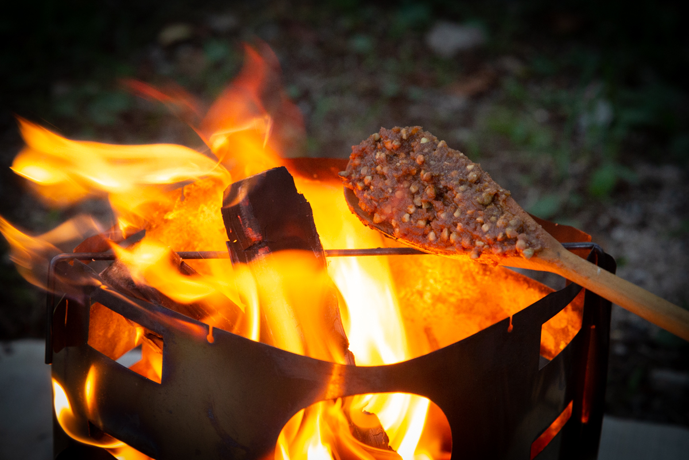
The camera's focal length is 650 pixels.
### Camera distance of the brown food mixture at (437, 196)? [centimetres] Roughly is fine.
29 cm from the camera.

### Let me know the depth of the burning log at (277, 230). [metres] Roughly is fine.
It's roughly 0.27 m from the lens.

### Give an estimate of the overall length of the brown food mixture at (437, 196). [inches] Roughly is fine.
It comes to about 4 in.

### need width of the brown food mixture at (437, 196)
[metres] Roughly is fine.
That'd be about 0.05 m.

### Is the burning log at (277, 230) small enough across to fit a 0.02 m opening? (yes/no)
No

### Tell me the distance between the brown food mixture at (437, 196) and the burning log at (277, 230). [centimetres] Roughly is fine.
It comes to 7 cm.

